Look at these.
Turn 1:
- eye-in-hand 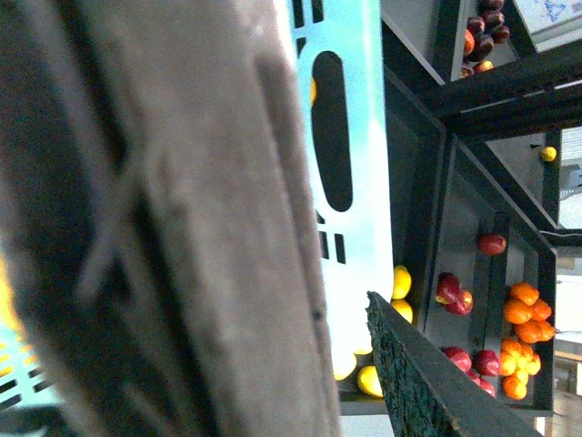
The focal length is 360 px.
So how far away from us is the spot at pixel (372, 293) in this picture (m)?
0.094 m
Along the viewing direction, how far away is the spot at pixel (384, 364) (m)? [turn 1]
0.086 m
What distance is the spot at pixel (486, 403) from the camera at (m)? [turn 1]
0.061 m
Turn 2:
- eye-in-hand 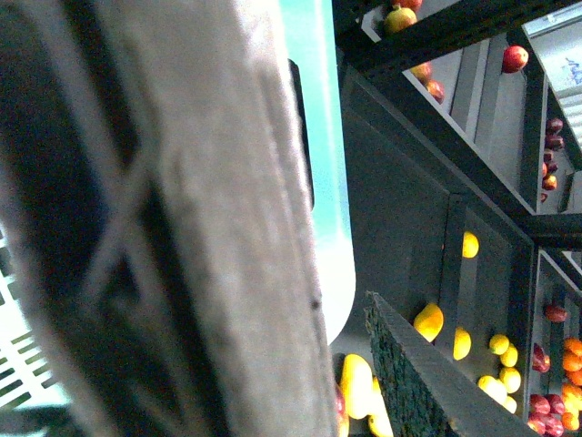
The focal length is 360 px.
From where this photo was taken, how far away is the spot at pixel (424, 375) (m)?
0.069 m
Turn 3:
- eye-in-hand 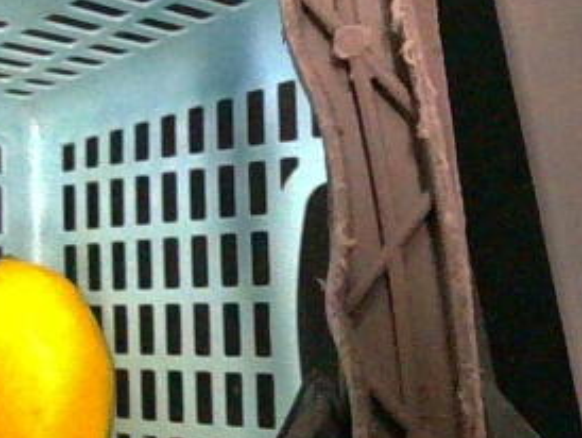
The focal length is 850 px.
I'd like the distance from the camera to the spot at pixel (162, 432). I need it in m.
0.337 m
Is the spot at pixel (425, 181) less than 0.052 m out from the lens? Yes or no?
No
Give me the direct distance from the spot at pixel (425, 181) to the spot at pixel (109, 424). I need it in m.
0.301 m
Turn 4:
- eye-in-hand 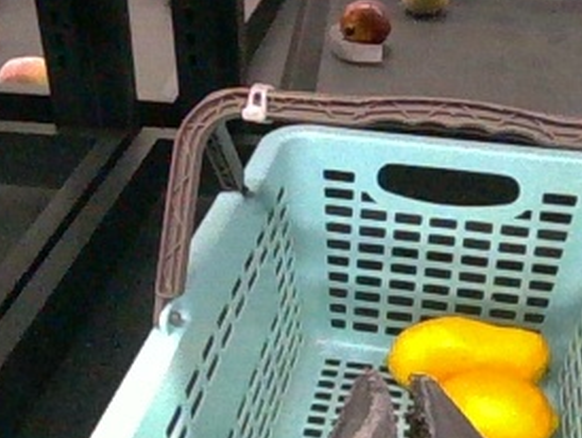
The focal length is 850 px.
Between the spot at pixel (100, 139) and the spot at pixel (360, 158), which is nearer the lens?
The spot at pixel (360, 158)
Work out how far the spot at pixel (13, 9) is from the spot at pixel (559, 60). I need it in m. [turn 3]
0.604 m
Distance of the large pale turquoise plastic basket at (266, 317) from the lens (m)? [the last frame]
0.607 m
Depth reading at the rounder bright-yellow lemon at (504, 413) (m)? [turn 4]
0.585 m
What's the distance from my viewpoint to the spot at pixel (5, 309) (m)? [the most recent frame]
0.687 m
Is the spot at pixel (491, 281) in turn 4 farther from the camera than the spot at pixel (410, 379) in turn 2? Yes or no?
Yes
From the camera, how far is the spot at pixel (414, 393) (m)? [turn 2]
0.072 m
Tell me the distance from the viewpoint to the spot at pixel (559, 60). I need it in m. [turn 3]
0.777 m
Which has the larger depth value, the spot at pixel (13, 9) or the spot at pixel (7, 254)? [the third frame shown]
The spot at pixel (7, 254)
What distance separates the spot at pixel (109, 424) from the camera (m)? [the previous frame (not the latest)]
0.350 m
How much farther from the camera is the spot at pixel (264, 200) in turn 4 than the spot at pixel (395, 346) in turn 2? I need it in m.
0.519 m
